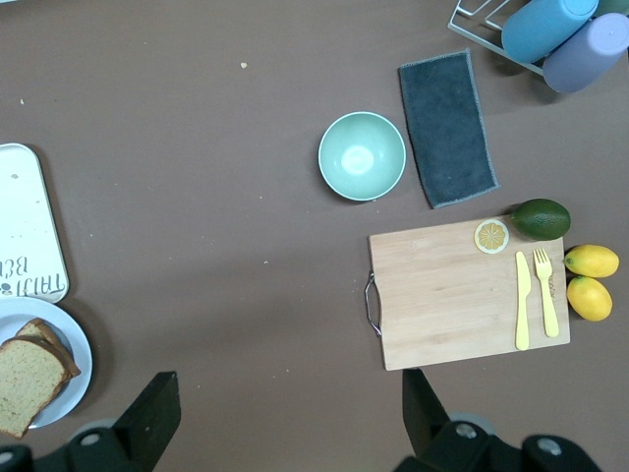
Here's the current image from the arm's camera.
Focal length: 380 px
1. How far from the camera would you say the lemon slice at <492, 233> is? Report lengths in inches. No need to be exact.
around 25 inches
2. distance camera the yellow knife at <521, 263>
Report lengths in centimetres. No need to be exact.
around 64 centimetres
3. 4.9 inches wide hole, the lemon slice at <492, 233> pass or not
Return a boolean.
true
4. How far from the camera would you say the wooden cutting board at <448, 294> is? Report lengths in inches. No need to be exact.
around 25 inches
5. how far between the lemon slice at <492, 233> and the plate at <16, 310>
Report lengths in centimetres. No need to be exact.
around 79 centimetres
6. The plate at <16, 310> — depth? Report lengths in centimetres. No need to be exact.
around 61 centimetres
